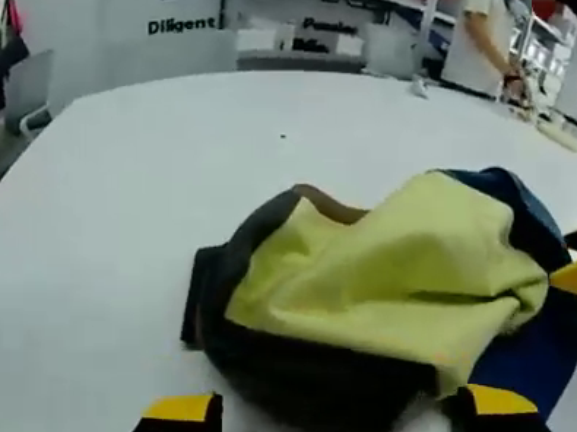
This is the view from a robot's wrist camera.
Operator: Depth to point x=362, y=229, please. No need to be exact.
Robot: 16 centimetres
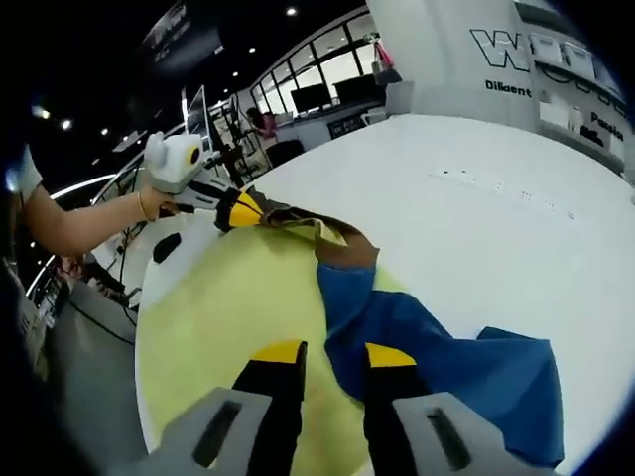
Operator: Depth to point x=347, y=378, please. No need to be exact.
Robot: 12 centimetres
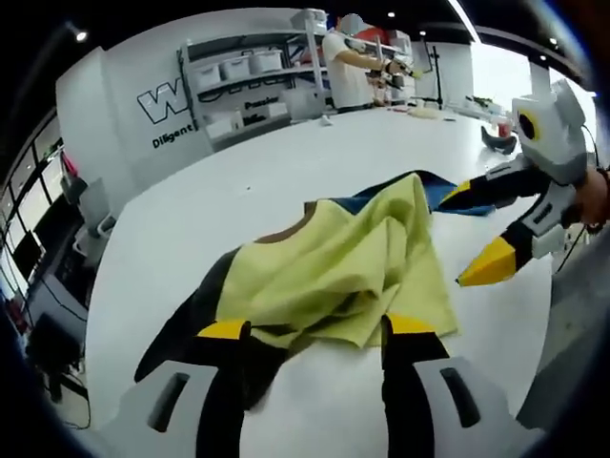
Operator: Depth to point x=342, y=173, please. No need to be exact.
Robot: 43 centimetres
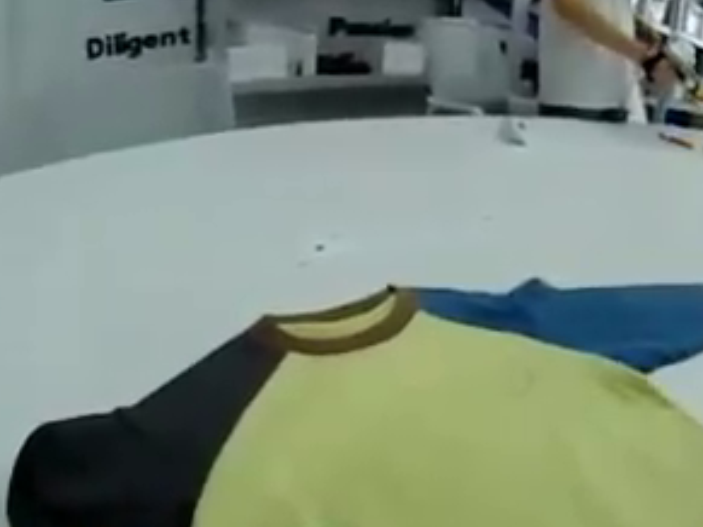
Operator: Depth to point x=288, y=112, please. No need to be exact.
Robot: 238 centimetres
